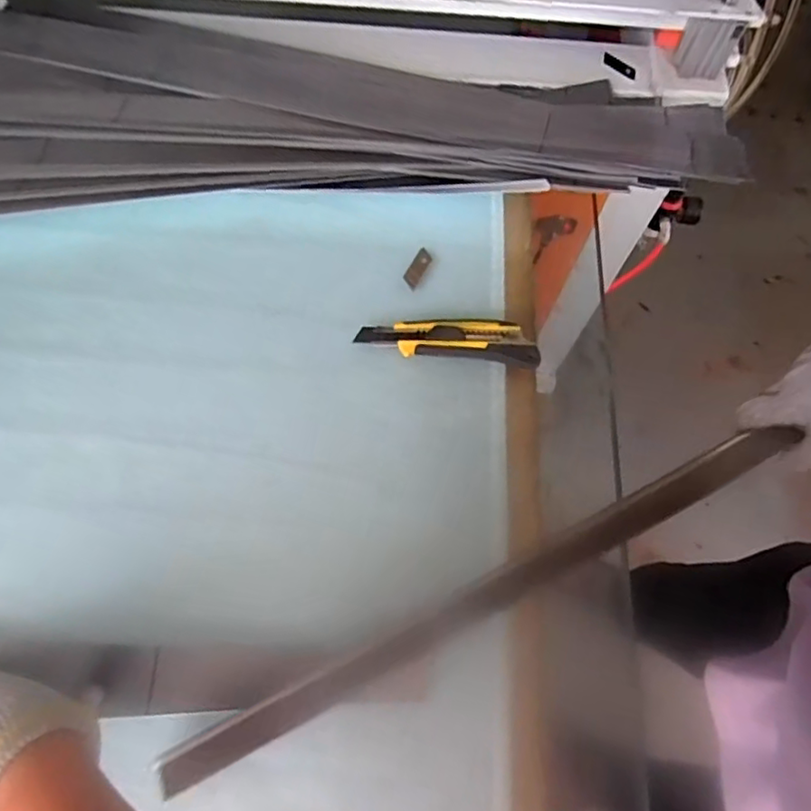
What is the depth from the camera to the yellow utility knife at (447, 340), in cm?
54.5
